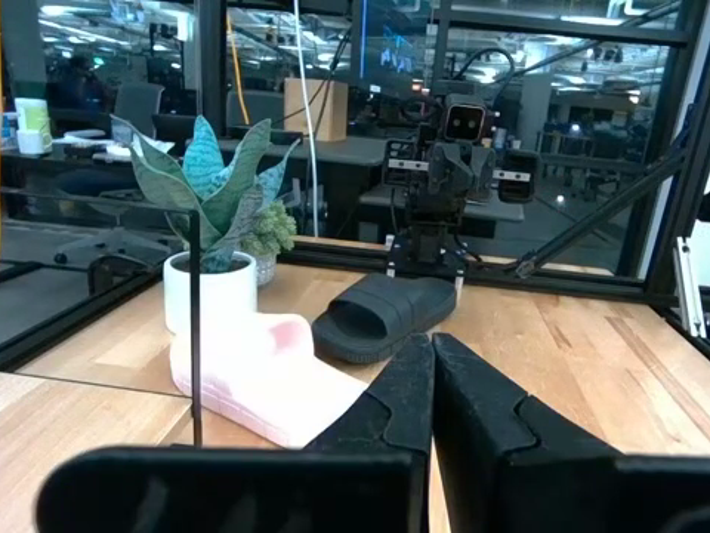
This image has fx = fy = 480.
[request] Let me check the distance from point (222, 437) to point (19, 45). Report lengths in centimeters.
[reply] 405.0
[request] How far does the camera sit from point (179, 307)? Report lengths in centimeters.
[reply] 52.6
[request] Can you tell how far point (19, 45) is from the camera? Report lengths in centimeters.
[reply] 339.2
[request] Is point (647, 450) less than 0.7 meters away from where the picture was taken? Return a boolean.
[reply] True
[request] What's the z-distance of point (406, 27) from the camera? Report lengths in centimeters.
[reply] 106.0
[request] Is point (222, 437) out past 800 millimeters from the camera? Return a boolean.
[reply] False
